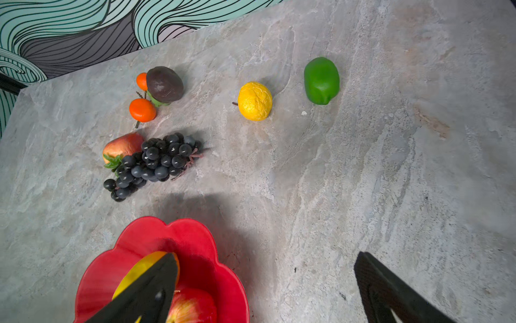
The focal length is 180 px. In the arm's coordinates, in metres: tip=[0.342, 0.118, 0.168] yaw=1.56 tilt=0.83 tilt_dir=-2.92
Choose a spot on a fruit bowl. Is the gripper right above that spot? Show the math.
Fruit bowl: pixel (185, 238)
Going straight down, the gripper lands at: (292, 239)
Offset right in the picture ≈ -0.144 m
Offset up in the picture ≈ 0.001 m
Picture right, in the arm's axes = (cos(yaw), sin(yaw)) = (cos(1.56), sin(1.56)) = (0.011, 1.000)
Picture up, in the arm's axes = (-sin(yaw), cos(yaw)) = (-1.000, 0.011)
Move = offset right × picture right + offset up × picture up = -0.144 × (0.011, 1.000) + 0.001 × (-1.000, 0.011) = (-0.003, -0.144) m
New position = tip + move = (0.342, 0.118) + (-0.003, -0.144) = (0.339, -0.026) m
Distance to move = √((-0.003)² + (-0.144)²) = 0.144 m
Lined up (within 0.02 m)? 0.144 ≥ 0.02, so no
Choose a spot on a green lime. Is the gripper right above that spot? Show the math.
Green lime: pixel (321, 73)
Going straight down, the gripper lands at: (292, 239)
Offset right in the picture ≈ 0.055 m
Offset up in the picture ≈ 0.206 m
Picture right, in the arm's axes = (cos(yaw), sin(yaw)) = (cos(1.56), sin(1.56)) = (0.011, 1.000)
Picture up, in the arm's axes = (-sin(yaw), cos(yaw)) = (-1.000, 0.011)
Move = offset right × picture right + offset up × picture up = 0.055 × (0.011, 1.000) + 0.206 × (-1.000, 0.011) = (-0.205, 0.057) m
New position = tip + move = (0.342, 0.118) + (-0.205, 0.057) = (0.137, 0.175) m
Distance to move = √((-0.205)² + 0.057²) = 0.213 m
Lined up (within 0.02 m)? 0.213 ≥ 0.02, so no
